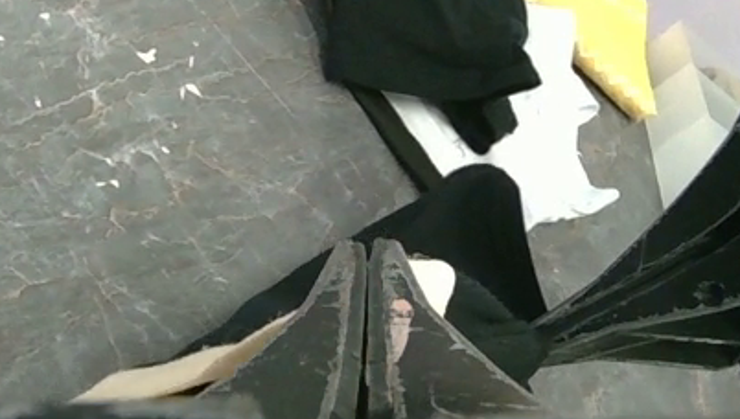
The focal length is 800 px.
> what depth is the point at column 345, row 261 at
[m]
I'd say 0.130 m.
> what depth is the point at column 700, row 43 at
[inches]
The camera is 31.5 in from the point at column 700, row 43.
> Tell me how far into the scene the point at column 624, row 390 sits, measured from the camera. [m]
Maybe 0.448 m.
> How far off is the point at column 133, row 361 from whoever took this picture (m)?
0.278 m.
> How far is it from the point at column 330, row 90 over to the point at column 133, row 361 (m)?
My estimate is 0.200 m.
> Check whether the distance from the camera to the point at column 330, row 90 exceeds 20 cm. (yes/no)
Yes
